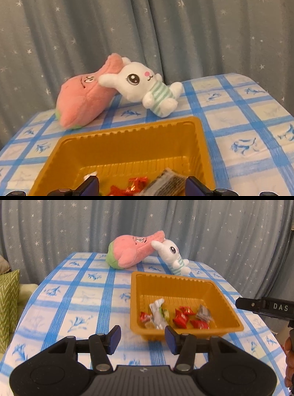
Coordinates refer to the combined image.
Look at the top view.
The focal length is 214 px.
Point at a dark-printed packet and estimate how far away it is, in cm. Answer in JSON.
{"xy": [162, 189], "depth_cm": 28.8}
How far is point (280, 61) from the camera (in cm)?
65.1
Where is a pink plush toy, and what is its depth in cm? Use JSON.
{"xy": [83, 100], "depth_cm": 51.2}
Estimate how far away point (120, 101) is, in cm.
67.7
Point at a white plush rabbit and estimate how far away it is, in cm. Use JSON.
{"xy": [142, 91], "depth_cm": 48.0}
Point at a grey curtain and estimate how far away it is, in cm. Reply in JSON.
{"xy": [142, 17], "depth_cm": 61.9}
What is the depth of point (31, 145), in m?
0.562
